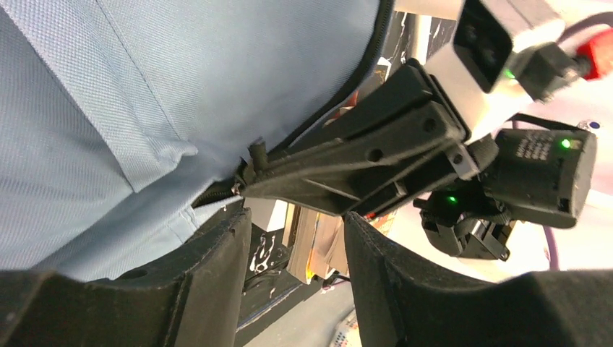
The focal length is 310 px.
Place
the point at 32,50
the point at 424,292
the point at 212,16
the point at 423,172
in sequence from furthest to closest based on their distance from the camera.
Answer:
the point at 423,172, the point at 212,16, the point at 32,50, the point at 424,292

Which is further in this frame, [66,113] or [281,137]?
[281,137]

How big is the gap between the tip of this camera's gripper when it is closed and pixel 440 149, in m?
0.089

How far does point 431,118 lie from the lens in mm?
168

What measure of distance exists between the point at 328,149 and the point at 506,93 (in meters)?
0.100

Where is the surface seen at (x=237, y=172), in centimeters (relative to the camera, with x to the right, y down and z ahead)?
(-3.9, -0.3, 19.1)

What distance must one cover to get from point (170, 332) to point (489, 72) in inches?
7.17

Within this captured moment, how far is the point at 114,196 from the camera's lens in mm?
172

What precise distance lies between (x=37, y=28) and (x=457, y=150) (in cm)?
19.8

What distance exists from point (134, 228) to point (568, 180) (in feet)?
0.853

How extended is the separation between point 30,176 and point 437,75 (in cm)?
21.4

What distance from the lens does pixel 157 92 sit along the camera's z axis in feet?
0.540

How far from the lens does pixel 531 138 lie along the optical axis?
8.28 inches

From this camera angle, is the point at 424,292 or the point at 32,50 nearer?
the point at 424,292

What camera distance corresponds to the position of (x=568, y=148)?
19.3 cm

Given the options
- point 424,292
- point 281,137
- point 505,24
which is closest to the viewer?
point 424,292

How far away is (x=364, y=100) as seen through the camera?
0.190 meters

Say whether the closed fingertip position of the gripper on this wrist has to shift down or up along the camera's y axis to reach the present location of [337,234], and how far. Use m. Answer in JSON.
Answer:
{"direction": "down", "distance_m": 0.044}

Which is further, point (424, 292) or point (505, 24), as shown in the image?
point (505, 24)

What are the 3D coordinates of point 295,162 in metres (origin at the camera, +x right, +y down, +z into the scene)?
(-0.003, -0.009, 0.187)

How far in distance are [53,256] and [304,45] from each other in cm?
19.6

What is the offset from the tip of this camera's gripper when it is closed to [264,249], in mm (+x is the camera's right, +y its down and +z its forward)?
(-47, 82, 283)

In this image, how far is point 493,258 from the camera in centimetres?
27.9

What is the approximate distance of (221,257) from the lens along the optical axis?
0.096m

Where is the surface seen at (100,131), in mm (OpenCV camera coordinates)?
(-92, -21, 142)

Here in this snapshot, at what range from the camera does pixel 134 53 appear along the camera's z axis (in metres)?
0.149

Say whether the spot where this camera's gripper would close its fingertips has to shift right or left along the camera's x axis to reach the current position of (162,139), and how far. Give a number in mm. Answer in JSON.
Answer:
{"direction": "left", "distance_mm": 75}
